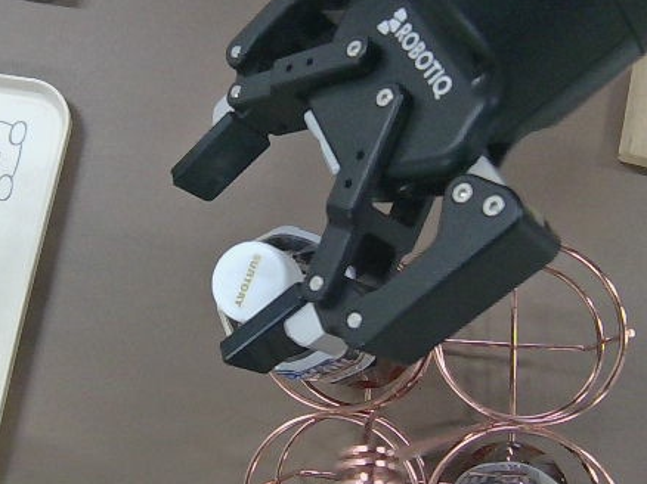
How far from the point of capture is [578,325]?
1.480ft

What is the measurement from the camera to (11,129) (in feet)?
1.601

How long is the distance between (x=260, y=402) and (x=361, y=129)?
0.935 ft

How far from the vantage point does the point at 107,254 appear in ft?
1.537

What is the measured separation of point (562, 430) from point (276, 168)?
25.3 cm

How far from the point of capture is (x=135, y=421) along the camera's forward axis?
1.457 ft

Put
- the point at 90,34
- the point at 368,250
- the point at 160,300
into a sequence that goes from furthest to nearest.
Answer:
1. the point at 90,34
2. the point at 160,300
3. the point at 368,250

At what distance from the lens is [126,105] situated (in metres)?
0.491

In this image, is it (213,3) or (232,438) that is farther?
(213,3)

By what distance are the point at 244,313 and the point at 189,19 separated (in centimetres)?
32.6

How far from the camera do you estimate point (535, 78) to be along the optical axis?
0.601 ft

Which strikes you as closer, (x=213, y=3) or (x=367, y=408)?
(x=367, y=408)

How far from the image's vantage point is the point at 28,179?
0.480 m

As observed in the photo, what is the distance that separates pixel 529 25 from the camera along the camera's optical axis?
0.581ft

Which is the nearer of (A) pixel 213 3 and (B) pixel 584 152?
(B) pixel 584 152

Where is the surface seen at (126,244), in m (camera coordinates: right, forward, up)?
(-0.136, 0.470, -0.002)

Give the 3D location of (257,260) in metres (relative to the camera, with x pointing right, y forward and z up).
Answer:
(-0.024, 0.253, -0.007)

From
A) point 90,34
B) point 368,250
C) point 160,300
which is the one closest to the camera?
point 368,250

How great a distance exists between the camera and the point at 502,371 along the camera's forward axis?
0.446m

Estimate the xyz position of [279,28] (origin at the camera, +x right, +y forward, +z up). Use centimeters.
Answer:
(-1.6, 24.6, 7.6)

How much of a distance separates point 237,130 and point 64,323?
0.267 m

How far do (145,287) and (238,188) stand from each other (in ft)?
0.306

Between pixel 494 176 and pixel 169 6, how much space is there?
39.6 centimetres
